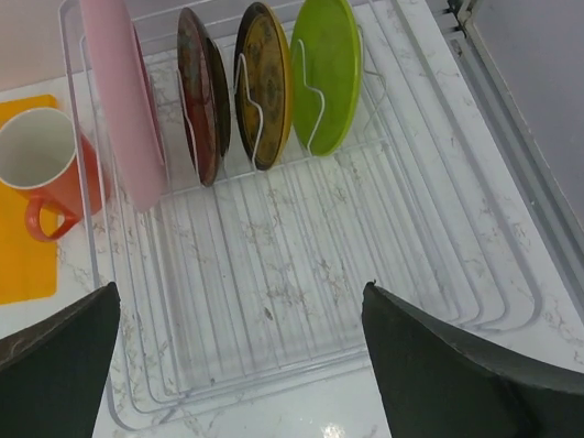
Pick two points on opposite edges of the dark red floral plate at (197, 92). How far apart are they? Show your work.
True size: about 13.8 cm
Edge pixels: (192, 10), (216, 178)
Apparent size = sqrt((216 - 192)^2 + (178 - 10)^2) = 170 px
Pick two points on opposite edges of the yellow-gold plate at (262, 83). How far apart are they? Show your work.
True size: about 14.3 cm
Edge pixels: (256, 2), (269, 168)
Apparent size = sqrt((269 - 256)^2 + (168 - 2)^2) = 167 px
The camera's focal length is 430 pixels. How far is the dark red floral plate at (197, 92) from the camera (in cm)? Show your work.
Distance = focal length * true size / apparent size = 430 * 13.8 / 170 = 34.9 cm
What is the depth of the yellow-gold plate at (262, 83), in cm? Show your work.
Distance = focal length * true size / apparent size = 430 * 14.3 / 167 = 36.8 cm
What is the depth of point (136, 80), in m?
0.309
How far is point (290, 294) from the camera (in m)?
0.418
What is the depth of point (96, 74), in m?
0.293
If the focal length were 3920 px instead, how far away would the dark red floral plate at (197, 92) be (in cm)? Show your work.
Distance = focal length * true size / apparent size = 3920 * 13.8 / 170 = 318.2 cm
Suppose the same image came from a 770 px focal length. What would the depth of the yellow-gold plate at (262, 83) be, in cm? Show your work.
Distance = focal length * true size / apparent size = 770 * 14.3 / 167 = 65.9 cm
